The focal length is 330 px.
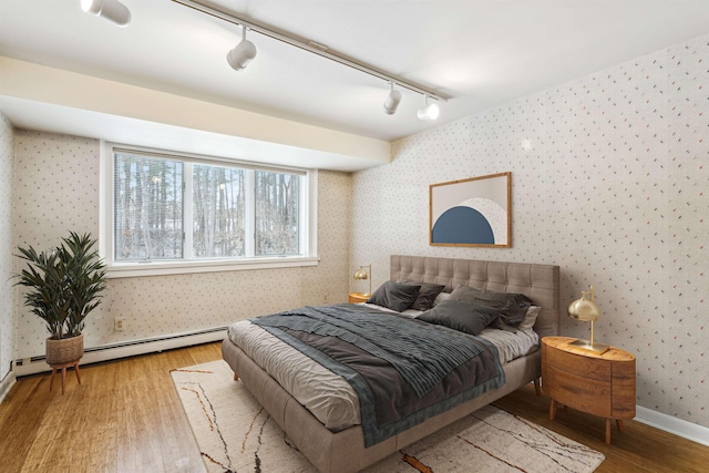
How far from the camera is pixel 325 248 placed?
206 inches

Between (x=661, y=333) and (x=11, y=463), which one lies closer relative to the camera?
(x=11, y=463)

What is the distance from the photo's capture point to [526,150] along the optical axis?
3.19 metres

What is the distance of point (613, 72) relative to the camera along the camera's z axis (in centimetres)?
263

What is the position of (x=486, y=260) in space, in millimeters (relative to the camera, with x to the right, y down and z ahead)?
(1380, 254, 3469)

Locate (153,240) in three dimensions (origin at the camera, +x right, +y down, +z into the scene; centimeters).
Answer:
(-242, 5, 400)

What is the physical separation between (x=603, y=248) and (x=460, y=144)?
1.77m

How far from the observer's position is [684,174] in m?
2.30

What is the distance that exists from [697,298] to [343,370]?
2.43 meters

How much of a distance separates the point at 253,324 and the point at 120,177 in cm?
243

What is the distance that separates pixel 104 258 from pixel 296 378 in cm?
282

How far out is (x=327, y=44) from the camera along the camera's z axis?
91.7 inches

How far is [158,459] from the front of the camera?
2.04 m

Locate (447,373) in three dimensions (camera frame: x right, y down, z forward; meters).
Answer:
(0.58, 0.86, 2.09)

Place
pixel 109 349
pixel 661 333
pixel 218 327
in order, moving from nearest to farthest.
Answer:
pixel 661 333
pixel 109 349
pixel 218 327

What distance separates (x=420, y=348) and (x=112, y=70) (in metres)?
3.18

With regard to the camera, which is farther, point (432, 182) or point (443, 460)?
point (432, 182)

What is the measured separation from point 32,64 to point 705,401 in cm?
538

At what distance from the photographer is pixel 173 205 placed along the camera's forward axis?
4.14 m

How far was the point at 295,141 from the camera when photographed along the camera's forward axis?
12.5 ft

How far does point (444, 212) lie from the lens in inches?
153

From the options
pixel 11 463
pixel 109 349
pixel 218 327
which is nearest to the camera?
pixel 11 463

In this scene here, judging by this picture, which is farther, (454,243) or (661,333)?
(454,243)
